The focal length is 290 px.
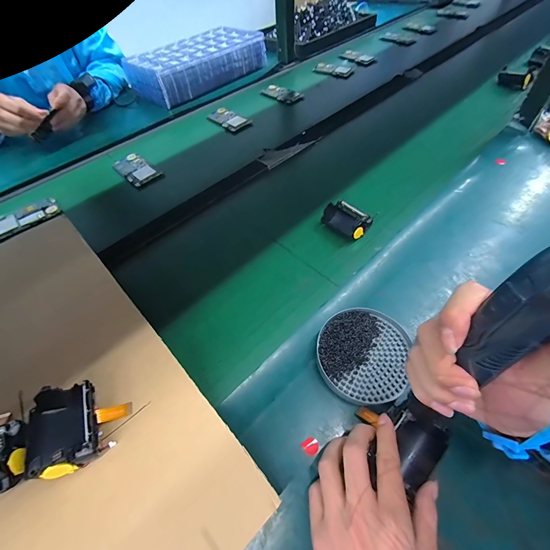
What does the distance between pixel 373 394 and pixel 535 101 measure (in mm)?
673

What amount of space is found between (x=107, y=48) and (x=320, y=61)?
2.101ft

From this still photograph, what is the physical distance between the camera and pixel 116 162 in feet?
2.119

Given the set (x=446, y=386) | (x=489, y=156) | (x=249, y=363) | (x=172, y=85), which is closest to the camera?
(x=446, y=386)

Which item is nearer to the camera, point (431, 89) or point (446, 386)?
point (446, 386)

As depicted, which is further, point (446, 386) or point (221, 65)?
point (221, 65)

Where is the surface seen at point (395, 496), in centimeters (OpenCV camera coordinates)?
(9.5, 17.4, 22.8)

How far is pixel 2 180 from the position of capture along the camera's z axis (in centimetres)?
62.6

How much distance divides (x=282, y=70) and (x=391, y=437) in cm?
103.3

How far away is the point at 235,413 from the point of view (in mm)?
322

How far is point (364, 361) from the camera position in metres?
0.344

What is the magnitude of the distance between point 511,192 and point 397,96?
0.517 m

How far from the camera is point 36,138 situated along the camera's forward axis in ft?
2.208

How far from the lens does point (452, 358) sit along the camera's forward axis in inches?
7.73

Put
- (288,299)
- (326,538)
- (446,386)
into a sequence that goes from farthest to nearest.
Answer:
(288,299) → (326,538) → (446,386)

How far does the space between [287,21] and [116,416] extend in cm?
105.0

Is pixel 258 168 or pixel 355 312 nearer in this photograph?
pixel 355 312

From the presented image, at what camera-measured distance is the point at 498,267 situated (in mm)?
431

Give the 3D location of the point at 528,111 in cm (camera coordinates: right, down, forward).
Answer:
(51.3, -33.2, 58.8)

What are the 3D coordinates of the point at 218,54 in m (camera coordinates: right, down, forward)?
(-0.157, -0.613, 0.806)

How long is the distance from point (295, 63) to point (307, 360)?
97.2 centimetres

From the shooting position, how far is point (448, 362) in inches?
7.70

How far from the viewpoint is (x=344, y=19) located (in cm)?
104.1
